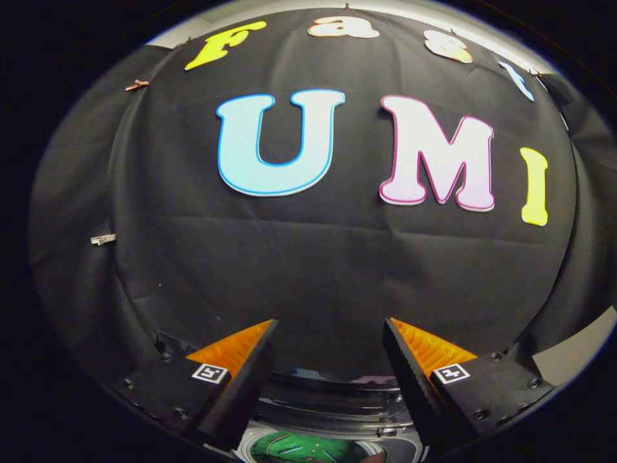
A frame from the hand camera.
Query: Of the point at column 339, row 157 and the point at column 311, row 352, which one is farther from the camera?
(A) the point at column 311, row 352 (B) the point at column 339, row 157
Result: (A)
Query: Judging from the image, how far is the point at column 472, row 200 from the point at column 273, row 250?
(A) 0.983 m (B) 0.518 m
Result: (B)
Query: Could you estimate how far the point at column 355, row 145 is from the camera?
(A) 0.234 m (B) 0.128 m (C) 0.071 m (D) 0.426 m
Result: (D)
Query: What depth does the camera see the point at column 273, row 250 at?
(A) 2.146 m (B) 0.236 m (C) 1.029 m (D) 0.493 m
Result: (D)
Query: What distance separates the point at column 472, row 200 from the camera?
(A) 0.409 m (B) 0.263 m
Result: (A)
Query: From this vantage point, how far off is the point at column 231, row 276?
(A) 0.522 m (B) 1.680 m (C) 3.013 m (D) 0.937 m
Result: (A)
